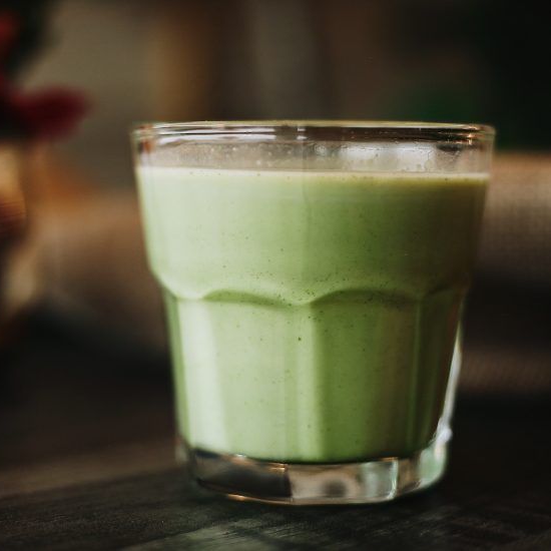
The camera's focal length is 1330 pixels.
<question>Measure the glass rim at pixel (318, 128) for me, longest side.
Options: 1.7 cm | 2.9 cm | 8.5 cm | 5.0 cm</question>
<answer>8.5 cm</answer>
<question>Tell me how wide the clear glass tumbler at pixel (313, 299) is.
Options: 2.0 cm | 9.2 cm | 4.3 cm</question>
<answer>9.2 cm</answer>
<question>What would the glass base at pixel (317, 477) measure tip to tip?
Options: 6.0 cm | 9.9 cm</question>
<answer>6.0 cm</answer>
<question>How far away from the viewer does the glass base at pixel (317, 477) sit?
Options: 32.3 cm | 117.3 cm | 76.3 cm | 49.6 cm</question>
<answer>32.3 cm</answer>
